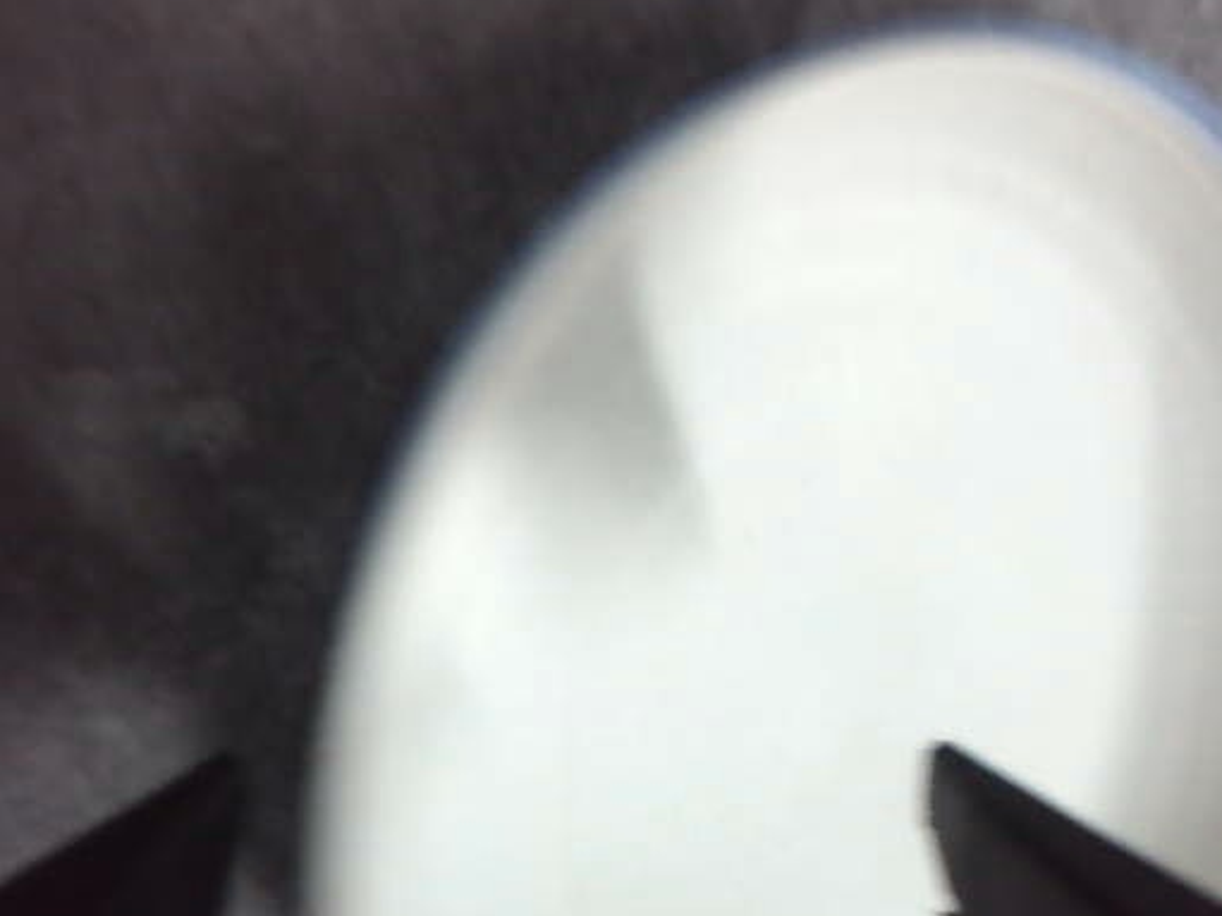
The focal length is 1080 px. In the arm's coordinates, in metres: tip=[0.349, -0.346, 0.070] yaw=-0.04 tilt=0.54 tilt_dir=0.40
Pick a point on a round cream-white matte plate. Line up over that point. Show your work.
Round cream-white matte plate: at (893, 426)
Going straight down, the gripper lands at: (467, 690)
Gap right in the picture ≈ 0.079 m
Gap up in the picture ≈ 0.035 m
Picture right, in the arm's axes = (cos(yaw), sin(yaw)) = (cos(-0.04), sin(-0.04)) = (0.999, -0.040)
Picture up, in the arm's axes = (-sin(yaw), cos(yaw)) = (0.040, 0.999)
Move = gap right × picture right + gap up × picture up = 0.079 × (0.999, -0.040) + 0.035 × (0.040, 0.999) = (0.080, 0.032) m
New position = tip + move = (0.349, -0.346) + (0.080, 0.032) = (0.429, -0.314) m
Length of the move = √(0.080² + 0.032²) = 0.086 m
Lined up already (within 0.02 m)? 0.086 ≥ 0.02, so no
